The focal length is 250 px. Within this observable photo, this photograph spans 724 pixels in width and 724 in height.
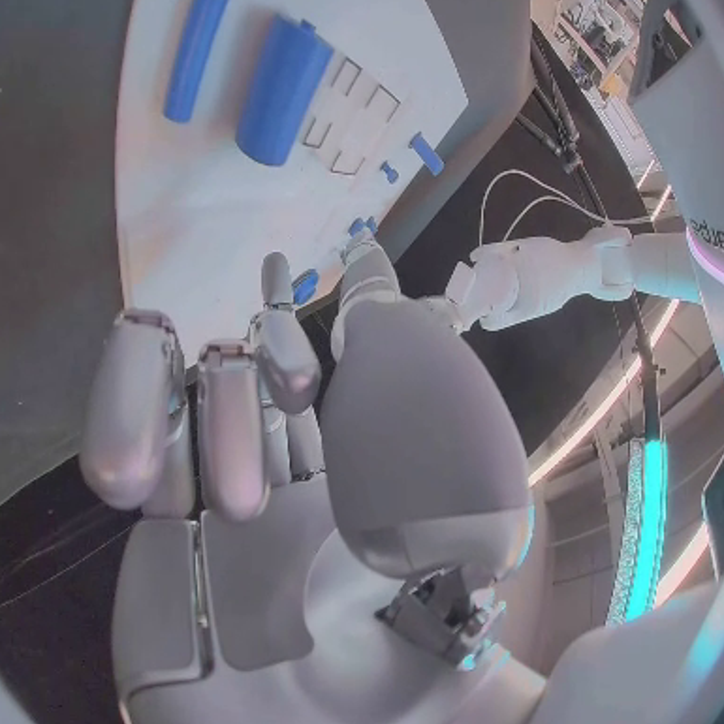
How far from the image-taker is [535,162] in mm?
550

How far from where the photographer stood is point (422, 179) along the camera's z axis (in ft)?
1.302

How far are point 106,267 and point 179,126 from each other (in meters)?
0.091

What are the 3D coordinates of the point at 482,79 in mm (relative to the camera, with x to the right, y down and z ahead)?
(183, -308, 247)

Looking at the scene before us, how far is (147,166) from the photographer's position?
0.082m

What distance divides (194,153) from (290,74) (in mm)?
65

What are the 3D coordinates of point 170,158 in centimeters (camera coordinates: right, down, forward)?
(-10.0, -8.4, 9.0)

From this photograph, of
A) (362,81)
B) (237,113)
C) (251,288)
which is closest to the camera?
(237,113)

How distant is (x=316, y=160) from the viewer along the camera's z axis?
18.2 centimetres

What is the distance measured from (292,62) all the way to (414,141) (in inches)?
8.52

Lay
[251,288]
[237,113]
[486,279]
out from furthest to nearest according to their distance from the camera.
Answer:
[486,279]
[251,288]
[237,113]

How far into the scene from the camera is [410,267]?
2.674ft

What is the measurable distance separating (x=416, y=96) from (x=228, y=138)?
19.4 centimetres

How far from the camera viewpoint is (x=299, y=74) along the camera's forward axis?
0.266ft

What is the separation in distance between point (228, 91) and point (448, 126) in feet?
1.083

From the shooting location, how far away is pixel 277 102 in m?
0.088

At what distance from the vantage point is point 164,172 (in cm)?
9.3

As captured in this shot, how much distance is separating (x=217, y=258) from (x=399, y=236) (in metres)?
0.504

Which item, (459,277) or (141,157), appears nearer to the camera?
(141,157)

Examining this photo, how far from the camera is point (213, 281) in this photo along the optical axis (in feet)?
0.655

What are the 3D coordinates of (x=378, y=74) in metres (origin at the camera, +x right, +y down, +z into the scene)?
(0.019, -0.175, 0.144)

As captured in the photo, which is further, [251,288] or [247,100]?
[251,288]
